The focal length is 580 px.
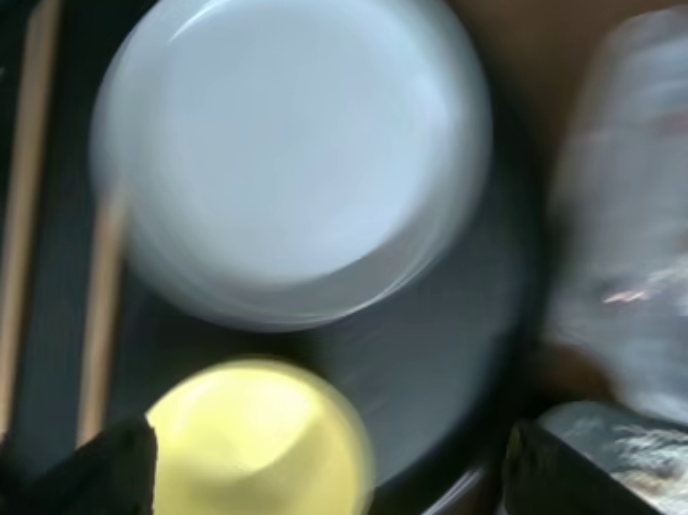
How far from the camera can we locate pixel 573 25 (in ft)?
1.062

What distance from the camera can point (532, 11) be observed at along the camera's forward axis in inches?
12.59

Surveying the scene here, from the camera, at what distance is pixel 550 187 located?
0.321m

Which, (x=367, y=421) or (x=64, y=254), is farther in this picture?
(x=367, y=421)

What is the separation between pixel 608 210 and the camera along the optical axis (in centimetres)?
33.6

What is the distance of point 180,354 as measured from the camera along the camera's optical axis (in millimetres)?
324

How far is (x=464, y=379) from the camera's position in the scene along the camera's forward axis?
13.62 inches

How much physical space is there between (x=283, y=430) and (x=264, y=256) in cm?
9.5

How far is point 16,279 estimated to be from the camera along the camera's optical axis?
305 mm

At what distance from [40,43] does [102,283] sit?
0.129m

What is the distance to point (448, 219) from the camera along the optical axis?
317mm

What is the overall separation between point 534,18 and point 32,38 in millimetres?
270

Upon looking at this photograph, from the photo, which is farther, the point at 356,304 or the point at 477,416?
the point at 477,416

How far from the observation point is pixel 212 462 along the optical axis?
0.316 metres

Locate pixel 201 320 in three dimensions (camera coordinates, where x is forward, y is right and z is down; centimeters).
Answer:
(32.2, -8.0, 3.5)

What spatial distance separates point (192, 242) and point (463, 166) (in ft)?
0.502

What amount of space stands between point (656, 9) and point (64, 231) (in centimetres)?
35.4

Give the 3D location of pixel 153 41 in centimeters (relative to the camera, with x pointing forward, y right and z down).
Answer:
(28.2, -9.6, -10.8)

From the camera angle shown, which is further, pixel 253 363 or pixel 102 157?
pixel 253 363

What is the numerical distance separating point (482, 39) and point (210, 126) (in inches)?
6.20

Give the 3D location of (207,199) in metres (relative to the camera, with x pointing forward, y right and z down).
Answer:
(0.310, -0.074, -0.031)
